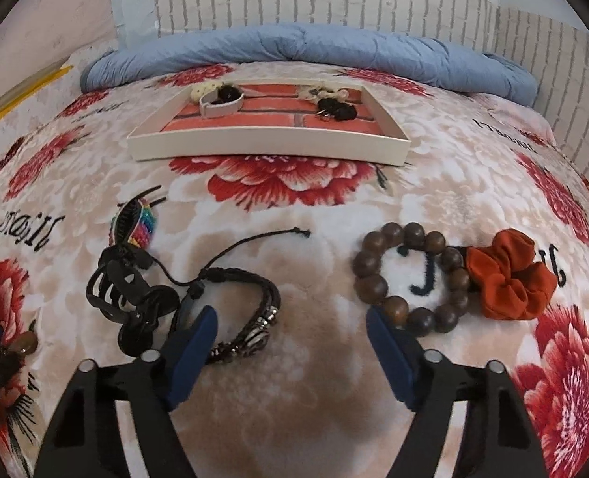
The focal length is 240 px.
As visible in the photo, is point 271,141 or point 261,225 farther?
point 271,141

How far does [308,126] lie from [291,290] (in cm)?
23.8

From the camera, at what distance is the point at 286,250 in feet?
0.56

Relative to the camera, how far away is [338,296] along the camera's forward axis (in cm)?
14.8

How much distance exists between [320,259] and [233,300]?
6.5cm

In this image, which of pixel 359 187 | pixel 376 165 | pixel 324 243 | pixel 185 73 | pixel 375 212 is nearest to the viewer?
pixel 324 243

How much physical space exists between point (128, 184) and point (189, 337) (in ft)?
0.74

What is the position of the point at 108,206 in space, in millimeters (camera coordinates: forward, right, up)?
(197, -193, 34)

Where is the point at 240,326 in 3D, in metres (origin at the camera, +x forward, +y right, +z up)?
(0.131, -0.031, -0.051)

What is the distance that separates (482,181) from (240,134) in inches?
12.03

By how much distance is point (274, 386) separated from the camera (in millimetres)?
106

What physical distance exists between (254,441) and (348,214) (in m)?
0.18

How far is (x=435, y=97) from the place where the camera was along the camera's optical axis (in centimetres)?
50.9

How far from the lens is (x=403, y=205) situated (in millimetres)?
213

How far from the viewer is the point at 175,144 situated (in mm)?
232

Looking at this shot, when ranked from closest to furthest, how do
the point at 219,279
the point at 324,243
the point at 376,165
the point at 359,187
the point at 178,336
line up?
1. the point at 178,336
2. the point at 219,279
3. the point at 324,243
4. the point at 359,187
5. the point at 376,165

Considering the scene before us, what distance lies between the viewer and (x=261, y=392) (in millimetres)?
103

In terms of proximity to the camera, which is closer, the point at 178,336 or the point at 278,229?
the point at 178,336

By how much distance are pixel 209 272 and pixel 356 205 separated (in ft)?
0.44

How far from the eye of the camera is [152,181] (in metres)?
0.22

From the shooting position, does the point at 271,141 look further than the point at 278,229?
Yes

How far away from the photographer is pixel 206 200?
203mm

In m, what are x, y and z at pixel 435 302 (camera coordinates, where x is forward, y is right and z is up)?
(0.146, 0.099, -0.044)
